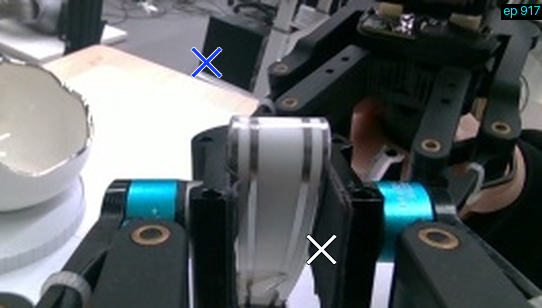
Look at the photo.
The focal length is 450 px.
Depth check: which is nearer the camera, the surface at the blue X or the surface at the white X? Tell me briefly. That would be the surface at the white X.
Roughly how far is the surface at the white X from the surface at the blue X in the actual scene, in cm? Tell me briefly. Looks like 232.8 cm.
